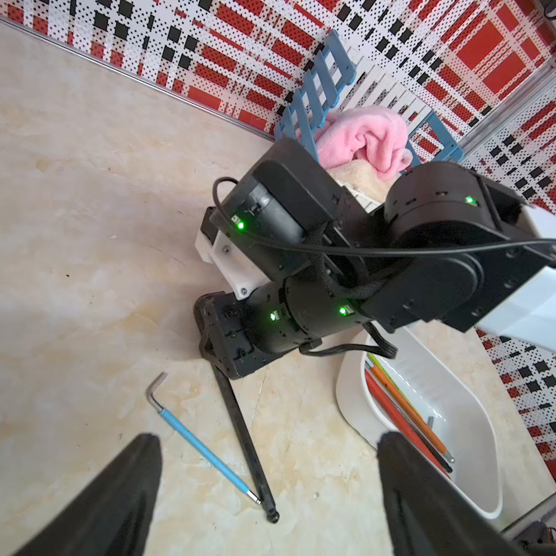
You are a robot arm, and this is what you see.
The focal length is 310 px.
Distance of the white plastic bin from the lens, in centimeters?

Roughly 49.3 cm.

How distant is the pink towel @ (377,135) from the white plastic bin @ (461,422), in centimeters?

Roughly 47.0 cm.

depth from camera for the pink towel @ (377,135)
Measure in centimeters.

Roughly 55.7 cm.

